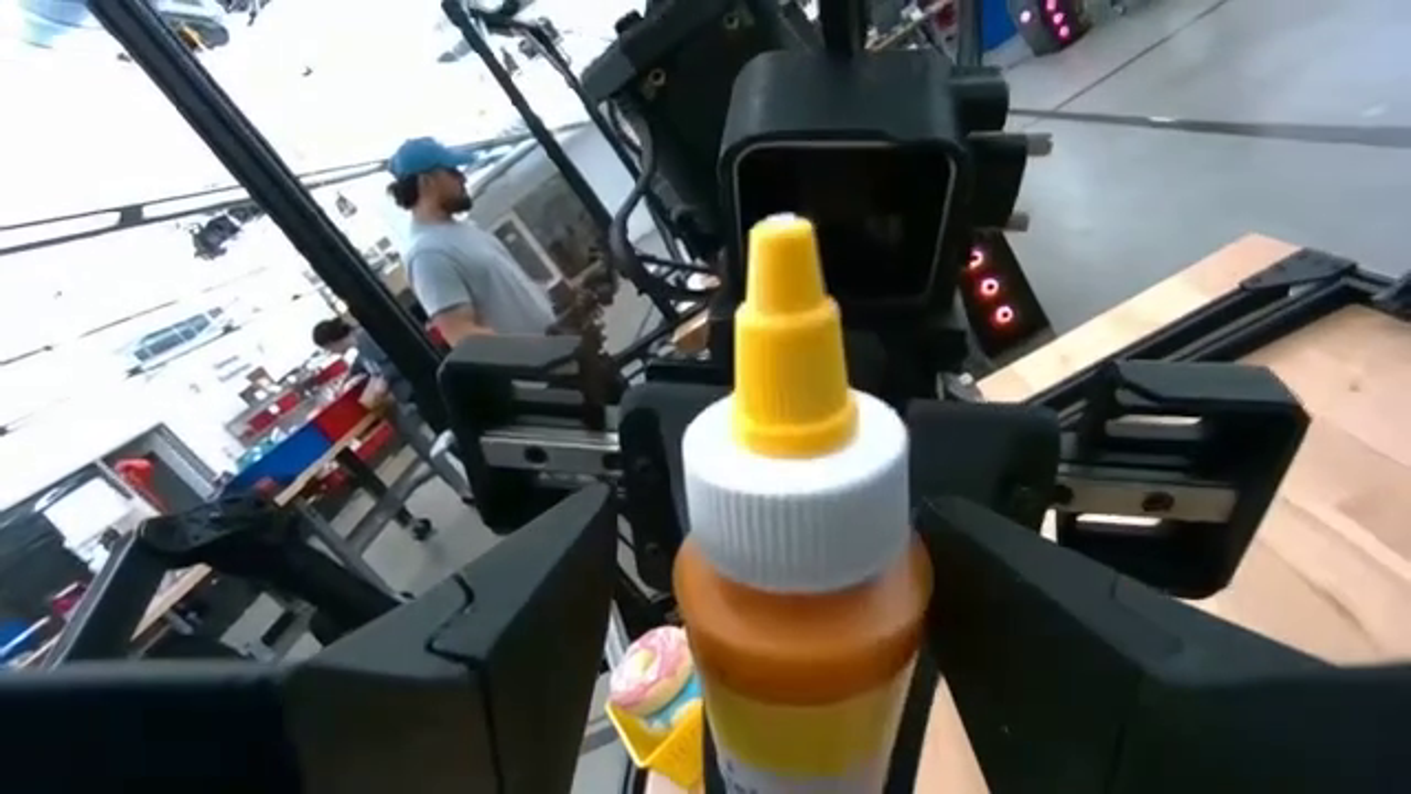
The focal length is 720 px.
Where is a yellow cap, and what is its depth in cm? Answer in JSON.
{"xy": [796, 409], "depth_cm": 8.1}
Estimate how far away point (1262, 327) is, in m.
0.61
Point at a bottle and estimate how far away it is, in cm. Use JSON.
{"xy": [801, 574], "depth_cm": 8.3}
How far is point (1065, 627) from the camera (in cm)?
6.6
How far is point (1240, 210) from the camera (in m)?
2.38
